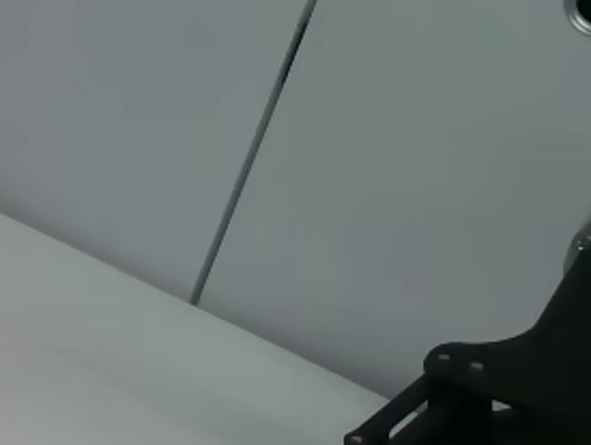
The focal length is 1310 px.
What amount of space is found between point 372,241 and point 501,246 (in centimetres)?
8.3

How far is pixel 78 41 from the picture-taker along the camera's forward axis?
88.6 cm

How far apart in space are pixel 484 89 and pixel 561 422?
1.551 feet

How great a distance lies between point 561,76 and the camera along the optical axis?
0.814 metres

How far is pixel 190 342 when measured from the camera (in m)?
0.811

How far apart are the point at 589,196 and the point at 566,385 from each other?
17.99 inches

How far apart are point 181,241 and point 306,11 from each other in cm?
17.9

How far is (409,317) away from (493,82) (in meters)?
0.162

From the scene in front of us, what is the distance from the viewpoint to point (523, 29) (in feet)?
2.672

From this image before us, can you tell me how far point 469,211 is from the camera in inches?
33.13

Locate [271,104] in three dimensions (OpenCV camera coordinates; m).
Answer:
(-0.016, -0.078, 0.861)

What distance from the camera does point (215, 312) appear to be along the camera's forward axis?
891mm

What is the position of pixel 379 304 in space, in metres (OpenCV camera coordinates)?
(0.055, 0.054, 0.866)

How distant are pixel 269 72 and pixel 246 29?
1.28 inches

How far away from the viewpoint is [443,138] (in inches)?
32.98

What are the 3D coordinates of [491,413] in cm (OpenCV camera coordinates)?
(5.8, 5.7, 39.6)

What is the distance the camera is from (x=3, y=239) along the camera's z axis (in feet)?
2.814

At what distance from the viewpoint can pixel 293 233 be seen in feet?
2.858
